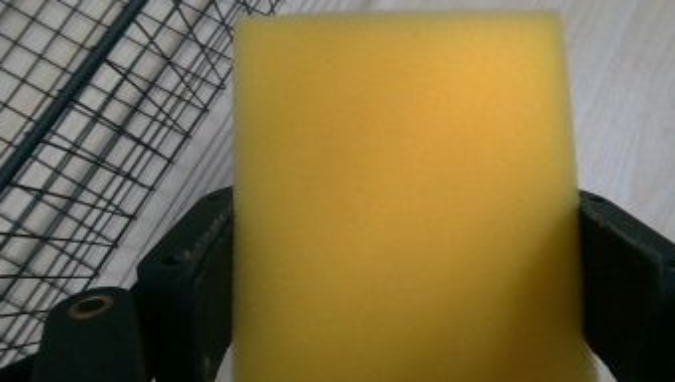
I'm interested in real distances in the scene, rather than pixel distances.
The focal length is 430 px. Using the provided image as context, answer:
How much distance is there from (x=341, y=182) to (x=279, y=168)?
0.038ft

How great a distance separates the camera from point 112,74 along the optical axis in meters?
0.194

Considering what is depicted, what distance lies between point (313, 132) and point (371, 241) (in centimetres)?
2.3

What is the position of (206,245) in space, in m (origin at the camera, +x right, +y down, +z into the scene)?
(-0.021, 0.009, 0.072)

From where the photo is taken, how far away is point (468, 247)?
0.255 feet

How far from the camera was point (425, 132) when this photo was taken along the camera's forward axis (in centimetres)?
7.9

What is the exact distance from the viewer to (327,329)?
78mm

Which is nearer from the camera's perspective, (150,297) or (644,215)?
(150,297)

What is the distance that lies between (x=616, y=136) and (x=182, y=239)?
194mm

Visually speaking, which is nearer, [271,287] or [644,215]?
[271,287]

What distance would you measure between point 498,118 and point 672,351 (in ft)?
0.153

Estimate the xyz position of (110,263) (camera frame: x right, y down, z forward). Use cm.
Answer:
(-9.2, 3.0, 18.1)

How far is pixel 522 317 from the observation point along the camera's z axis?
0.077 m

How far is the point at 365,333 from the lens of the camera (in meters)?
0.077

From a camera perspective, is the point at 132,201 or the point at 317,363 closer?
the point at 317,363

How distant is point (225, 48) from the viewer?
19.6 cm

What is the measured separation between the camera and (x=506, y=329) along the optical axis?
7.7cm

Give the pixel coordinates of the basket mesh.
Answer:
[58,114]
